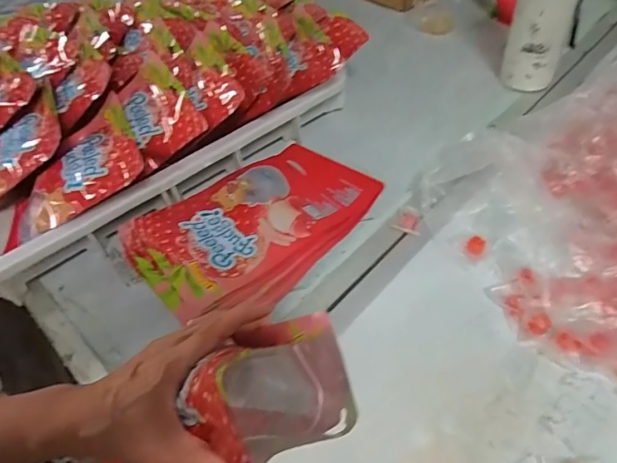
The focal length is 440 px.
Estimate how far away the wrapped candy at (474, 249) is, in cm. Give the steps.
Edges: (475, 235), (475, 261)
Real size ≈ 2.8 cm
Size in pixels = 261 - 235 = 26 px
Depth = focal length × real size / size in pixels = 440 × 2.8 / 26 = 47.4 cm
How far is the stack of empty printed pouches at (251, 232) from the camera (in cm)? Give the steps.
Edges: (150, 288), (379, 180)
Real size ≈ 29.9 cm
Size in pixels = √((379 - 150)² + (288 - 180)²) = 253 px
Depth = focal length × real size / size in pixels = 440 × 29.9 / 253 = 52.0 cm
